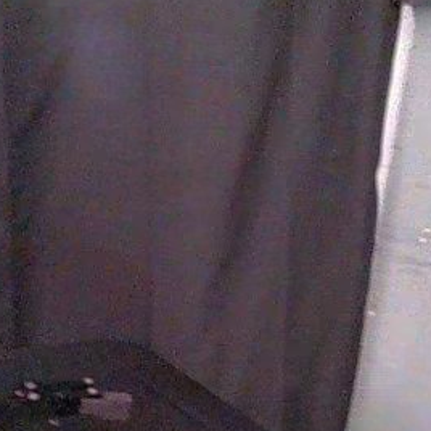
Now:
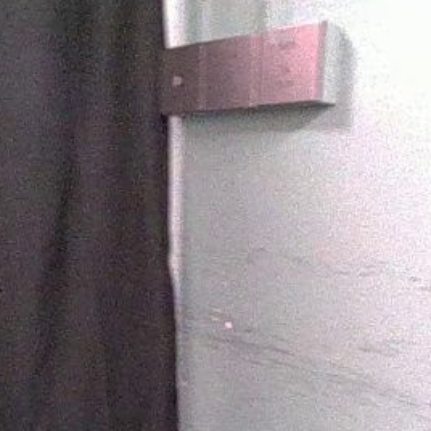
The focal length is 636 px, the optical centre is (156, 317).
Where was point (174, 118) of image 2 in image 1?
[407, 6]
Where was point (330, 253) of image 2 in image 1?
out of view
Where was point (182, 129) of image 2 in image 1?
[414, 20]
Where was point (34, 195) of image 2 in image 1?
[239, 84]
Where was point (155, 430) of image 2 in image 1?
[334, 358]
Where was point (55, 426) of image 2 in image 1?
[226, 341]
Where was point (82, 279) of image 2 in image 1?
[277, 183]
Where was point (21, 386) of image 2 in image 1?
[198, 293]
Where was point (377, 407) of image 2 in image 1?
out of view
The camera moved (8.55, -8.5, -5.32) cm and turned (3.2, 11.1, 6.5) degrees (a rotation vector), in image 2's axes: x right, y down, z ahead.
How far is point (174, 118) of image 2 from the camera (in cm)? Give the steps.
Same point in image 1: (407, 6)
Lens distortion: too large to triangulate
Estimated depth ≈ 91.4 cm
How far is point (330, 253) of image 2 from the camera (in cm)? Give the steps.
Same point in image 1: out of view, so can't triangulate
Estimated depth ≈ 77.8 cm
